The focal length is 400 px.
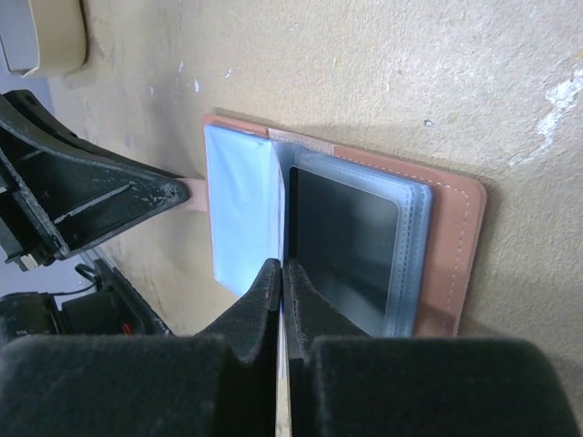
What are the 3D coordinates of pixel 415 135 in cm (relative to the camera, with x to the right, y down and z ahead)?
(3.9, -2.6, 12.6)

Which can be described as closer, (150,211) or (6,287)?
(150,211)

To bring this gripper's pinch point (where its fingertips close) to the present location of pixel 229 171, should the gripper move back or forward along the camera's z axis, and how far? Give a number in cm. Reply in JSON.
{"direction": "forward", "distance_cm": 5.6}

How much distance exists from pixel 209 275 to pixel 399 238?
180mm

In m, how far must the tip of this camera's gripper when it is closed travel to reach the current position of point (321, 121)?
0.058

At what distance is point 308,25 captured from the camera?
0.494ft

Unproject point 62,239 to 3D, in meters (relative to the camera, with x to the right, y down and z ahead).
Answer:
(-0.136, 0.013, 0.231)

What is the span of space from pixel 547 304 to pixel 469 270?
21 mm

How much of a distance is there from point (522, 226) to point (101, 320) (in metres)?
0.461

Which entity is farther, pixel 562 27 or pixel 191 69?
pixel 191 69

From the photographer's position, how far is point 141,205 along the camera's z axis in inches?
9.66

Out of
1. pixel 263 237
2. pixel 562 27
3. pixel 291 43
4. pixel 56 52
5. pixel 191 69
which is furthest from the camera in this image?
pixel 56 52

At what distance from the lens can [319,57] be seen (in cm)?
15.0

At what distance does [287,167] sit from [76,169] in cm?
14.0

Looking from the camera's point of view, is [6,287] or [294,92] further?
[6,287]

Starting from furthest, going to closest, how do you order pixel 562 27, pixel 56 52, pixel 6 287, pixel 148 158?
pixel 6 287 → pixel 56 52 → pixel 148 158 → pixel 562 27

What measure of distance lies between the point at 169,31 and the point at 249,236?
13.8cm

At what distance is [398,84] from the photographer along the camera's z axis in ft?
0.414

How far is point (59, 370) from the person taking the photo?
32 mm

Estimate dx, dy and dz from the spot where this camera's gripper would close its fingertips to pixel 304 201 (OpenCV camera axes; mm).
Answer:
(9, -25, 13)

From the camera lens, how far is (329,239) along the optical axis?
0.511ft

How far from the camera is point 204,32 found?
20.9 cm

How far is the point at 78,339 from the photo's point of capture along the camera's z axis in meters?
0.034

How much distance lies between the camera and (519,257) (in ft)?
0.357

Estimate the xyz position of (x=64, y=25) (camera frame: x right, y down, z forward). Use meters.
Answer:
(-0.204, -0.174, 0.351)

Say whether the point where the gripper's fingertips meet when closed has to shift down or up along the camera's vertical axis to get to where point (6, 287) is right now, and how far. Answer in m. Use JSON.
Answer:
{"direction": "down", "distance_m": 0.101}

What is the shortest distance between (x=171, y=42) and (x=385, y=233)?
7.42 inches
